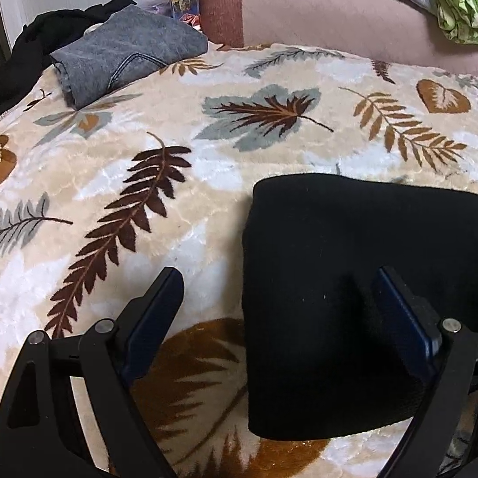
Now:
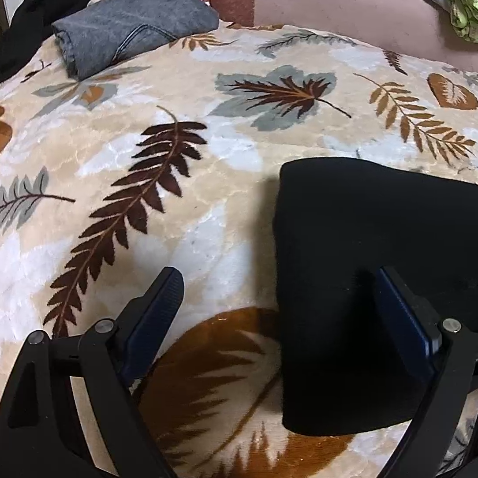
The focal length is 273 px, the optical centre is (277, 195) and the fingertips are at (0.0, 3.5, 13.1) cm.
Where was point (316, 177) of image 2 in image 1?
[289, 194]
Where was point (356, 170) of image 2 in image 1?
[330, 185]
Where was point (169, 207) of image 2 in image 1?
[155, 226]
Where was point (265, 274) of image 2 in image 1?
[241, 287]
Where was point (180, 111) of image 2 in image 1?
[168, 136]
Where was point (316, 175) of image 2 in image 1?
[289, 192]
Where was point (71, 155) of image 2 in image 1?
[69, 181]
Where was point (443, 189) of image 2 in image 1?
[421, 198]
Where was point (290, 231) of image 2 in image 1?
[262, 246]
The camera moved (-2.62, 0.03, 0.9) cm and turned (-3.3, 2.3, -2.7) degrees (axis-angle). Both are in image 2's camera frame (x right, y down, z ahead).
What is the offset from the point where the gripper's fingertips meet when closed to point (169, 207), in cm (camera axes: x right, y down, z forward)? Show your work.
Match in image 1: (155, 226)
Lens distortion: too large to triangulate
Depth by eye ≈ 18.6 cm
Right of the camera ≈ -7.8 cm
Down from the camera ≈ 0.8 cm
Offset = (right, down, depth) − fingertips = (-7.8, 0.8, 18.6) − (0.0, 3.5, 13.1) = (-7.8, -2.7, 5.5) cm
Would closing now pinch that exact spot? no
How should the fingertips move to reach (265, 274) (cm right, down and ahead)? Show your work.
Match in image 1: (241, 287)
Lens distortion: small
With the camera's turn undone = (241, 287) rotated by (3.3, -2.3, 2.7) degrees = (227, 268)
Disparity in x = 227 − 265 = -38 px
Pixels from centre = 227 − 277 = -50 px
Depth = (focal length × move right − pixels from centre × move ahead) ÷ disparity = (273 × (-2.62) − (-50) × 0.9) ÷ (-38) = (-715.26 − (-45)) ÷ (-38) = -670.26 ÷ (-38) = 17.6 cm
Right of the camera ≈ -0.8 cm
Down from the camera ≈ 5.3 cm
Offset = (right, down, depth) − fingertips = (-0.8, 5.3, 17.6) − (0.0, 3.5, 13.1) = (-0.8, 1.8, 4.5) cm
Would closing now pinch that exact spot? no
